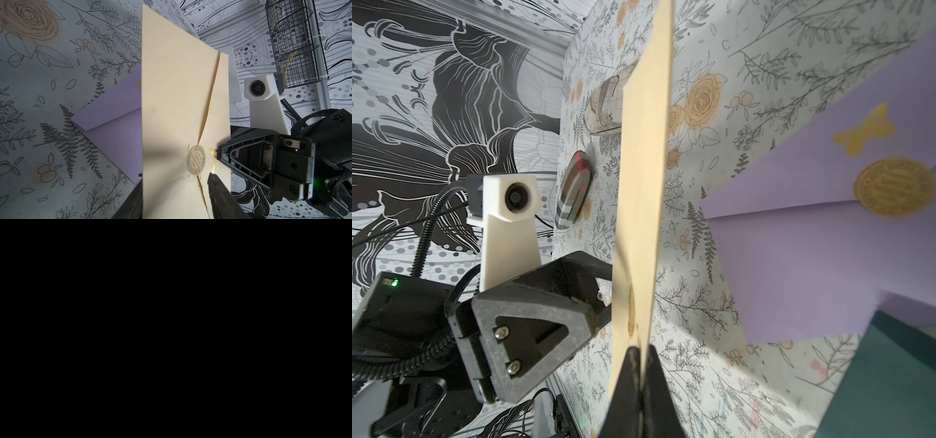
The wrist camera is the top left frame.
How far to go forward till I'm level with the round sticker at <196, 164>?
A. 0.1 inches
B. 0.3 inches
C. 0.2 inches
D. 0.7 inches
D
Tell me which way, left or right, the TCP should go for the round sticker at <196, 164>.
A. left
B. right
B
